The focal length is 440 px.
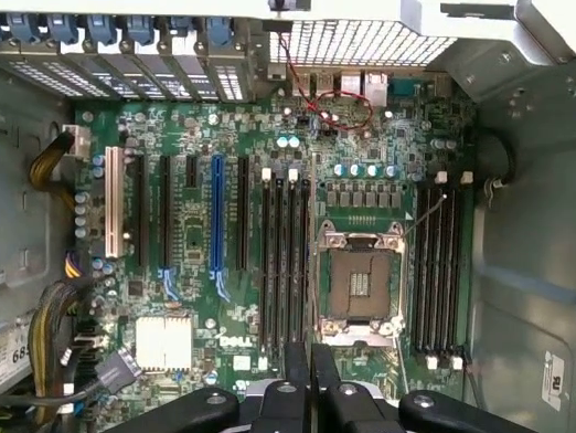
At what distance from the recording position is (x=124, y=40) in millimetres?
235

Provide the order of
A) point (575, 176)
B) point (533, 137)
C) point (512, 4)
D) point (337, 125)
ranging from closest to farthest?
point (512, 4)
point (575, 176)
point (533, 137)
point (337, 125)

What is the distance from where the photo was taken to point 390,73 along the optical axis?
328 mm

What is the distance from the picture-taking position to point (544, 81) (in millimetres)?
256

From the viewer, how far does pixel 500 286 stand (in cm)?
32.5

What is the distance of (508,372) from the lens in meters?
0.309

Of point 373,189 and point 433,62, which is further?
point 373,189

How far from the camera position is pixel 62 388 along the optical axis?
0.284 meters

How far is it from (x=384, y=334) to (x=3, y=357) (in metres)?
0.278

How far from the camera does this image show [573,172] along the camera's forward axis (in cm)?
24.9

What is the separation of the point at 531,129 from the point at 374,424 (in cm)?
26.2

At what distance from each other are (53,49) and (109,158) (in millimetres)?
112

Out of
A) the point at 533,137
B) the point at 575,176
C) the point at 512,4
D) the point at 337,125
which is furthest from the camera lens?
the point at 337,125

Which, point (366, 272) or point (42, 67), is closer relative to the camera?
point (42, 67)

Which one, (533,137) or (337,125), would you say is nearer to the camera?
(533,137)

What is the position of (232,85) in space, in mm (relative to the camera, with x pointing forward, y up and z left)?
(298, 89, 38)

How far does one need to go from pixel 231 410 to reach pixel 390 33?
0.670 ft

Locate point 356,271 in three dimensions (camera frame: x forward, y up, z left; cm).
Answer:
(35.7, -4.5, -5.6)

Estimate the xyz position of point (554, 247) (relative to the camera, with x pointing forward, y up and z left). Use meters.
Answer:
(0.265, -0.019, -0.161)

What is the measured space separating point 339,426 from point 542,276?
236 mm

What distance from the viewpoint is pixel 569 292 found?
0.249 meters

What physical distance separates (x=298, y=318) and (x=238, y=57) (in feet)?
0.680

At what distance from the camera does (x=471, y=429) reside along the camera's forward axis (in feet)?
0.295
